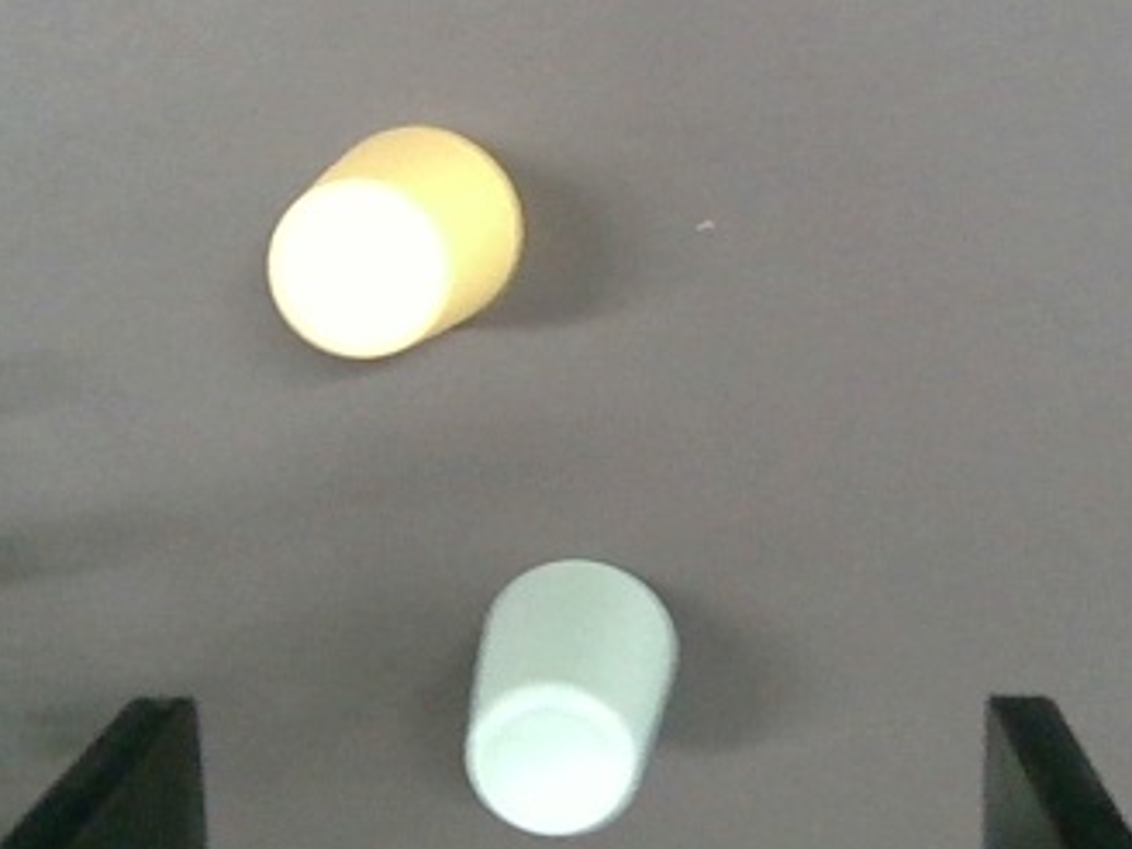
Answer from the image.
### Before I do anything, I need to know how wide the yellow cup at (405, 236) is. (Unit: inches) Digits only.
2.5

